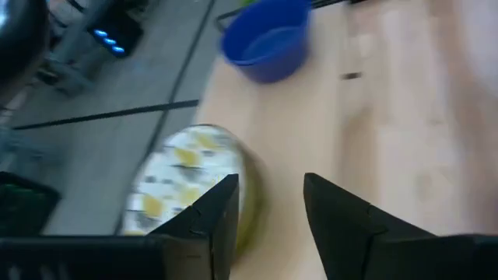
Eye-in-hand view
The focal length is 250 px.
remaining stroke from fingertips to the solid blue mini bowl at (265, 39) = 0.28 metres
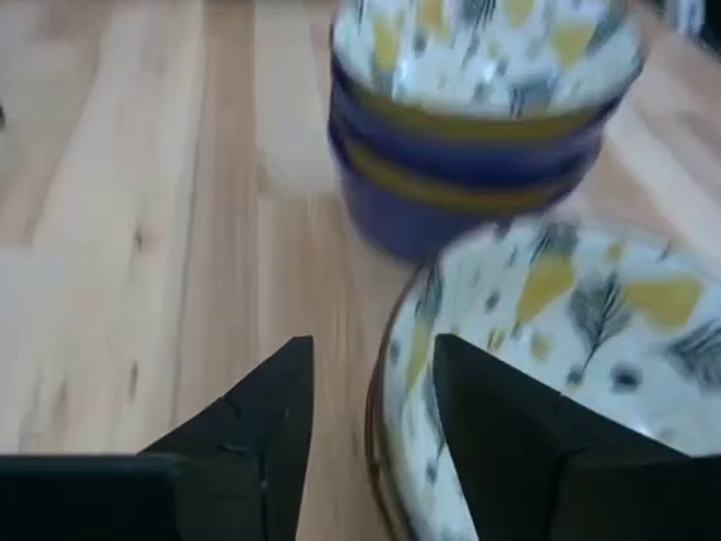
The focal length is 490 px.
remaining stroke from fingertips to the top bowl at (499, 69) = 0.16 metres
